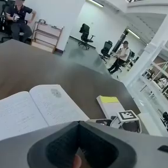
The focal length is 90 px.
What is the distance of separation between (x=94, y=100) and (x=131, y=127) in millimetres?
286

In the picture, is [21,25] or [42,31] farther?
[42,31]

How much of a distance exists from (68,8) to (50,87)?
8.048ft

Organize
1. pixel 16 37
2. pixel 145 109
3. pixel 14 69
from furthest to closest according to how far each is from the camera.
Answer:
pixel 145 109, pixel 16 37, pixel 14 69

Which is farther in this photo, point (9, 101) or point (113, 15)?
point (113, 15)

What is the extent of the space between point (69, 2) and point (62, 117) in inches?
103.78

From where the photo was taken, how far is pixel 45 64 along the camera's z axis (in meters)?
0.564

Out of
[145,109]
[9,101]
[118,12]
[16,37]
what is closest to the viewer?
[9,101]

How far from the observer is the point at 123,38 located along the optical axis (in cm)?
508.3

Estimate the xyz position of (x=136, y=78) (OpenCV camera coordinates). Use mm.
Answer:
(1430, -124, 2281)

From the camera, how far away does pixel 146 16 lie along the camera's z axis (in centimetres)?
263.3

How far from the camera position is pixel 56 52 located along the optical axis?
2.507 m

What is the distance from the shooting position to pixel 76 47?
389.5cm

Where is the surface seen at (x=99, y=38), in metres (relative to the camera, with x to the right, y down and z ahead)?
(0.924, -2.634, 4.920)

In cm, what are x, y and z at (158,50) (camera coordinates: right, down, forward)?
(179.9, -77.6, 176.8)

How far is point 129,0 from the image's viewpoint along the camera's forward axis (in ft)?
9.871

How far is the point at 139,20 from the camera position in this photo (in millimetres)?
3634

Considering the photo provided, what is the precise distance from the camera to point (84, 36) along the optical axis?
424.7 centimetres

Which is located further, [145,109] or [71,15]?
[145,109]

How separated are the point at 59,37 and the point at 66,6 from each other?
0.876 metres

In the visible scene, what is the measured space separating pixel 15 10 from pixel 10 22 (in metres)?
0.323

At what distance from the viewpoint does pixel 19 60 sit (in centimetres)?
46.2

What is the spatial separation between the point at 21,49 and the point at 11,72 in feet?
0.955
